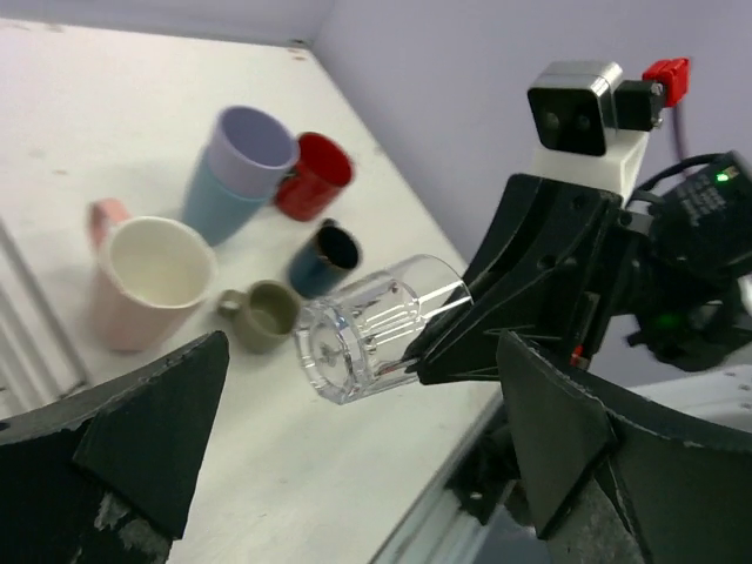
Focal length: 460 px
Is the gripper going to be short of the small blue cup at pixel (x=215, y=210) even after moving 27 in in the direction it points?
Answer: no
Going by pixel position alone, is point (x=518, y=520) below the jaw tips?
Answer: Yes.
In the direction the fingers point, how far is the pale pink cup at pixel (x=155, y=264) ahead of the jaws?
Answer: Close to 7.5 in.
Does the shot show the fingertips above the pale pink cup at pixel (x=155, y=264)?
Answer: No.
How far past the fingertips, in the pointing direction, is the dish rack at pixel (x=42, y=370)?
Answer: The dish rack: 4.4 in.
